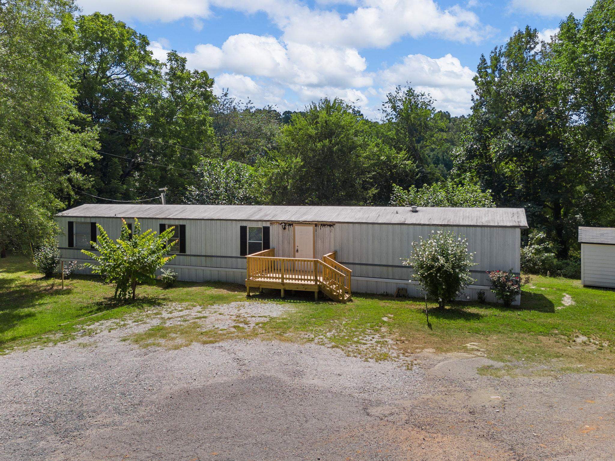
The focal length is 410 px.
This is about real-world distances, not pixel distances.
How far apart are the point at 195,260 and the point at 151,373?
408 inches

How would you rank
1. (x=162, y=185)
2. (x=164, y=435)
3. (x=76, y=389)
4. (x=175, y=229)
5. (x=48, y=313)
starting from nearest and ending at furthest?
(x=164, y=435), (x=76, y=389), (x=48, y=313), (x=175, y=229), (x=162, y=185)

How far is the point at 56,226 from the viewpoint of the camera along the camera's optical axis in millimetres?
17297

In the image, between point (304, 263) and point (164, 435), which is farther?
point (304, 263)

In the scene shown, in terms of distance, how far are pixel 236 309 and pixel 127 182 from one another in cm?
2281

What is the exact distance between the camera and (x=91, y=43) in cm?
2859

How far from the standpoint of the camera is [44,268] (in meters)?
19.3

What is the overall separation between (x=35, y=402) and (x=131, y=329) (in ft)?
14.0

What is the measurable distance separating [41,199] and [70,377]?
1176 cm

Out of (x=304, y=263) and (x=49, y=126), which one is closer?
(x=304, y=263)

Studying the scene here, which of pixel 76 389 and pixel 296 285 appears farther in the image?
pixel 296 285

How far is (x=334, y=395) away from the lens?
679 centimetres

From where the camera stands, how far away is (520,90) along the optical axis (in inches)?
1054

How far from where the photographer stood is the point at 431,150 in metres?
64.8

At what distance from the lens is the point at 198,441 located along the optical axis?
214 inches

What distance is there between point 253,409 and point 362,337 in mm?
4260

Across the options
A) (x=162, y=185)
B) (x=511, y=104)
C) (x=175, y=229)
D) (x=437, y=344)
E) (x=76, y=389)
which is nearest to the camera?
(x=76, y=389)

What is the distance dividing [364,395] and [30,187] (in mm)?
15299

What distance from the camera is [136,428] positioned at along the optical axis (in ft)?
19.1

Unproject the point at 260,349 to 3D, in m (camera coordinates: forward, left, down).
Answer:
(9.11, 1.04, 2.62)

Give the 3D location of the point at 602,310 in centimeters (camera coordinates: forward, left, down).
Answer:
(1277, -914, 248)

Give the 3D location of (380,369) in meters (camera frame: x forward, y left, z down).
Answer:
(7.93, -1.41, 2.68)

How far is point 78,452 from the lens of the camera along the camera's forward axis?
5.22 meters
